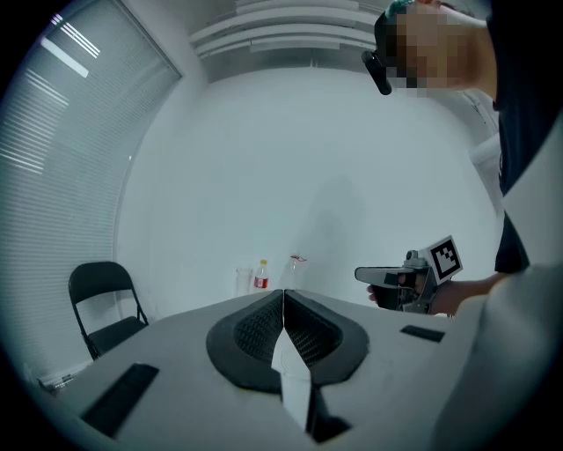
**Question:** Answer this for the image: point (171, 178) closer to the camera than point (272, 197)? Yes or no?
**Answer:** no

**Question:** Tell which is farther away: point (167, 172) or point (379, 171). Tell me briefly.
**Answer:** point (167, 172)

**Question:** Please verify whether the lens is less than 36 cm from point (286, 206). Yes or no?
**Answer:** no

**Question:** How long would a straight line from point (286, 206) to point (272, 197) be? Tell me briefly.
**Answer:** Straight line: 8.7 cm.

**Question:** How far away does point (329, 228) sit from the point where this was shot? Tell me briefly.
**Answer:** The camera is 60.3 cm from point (329, 228).

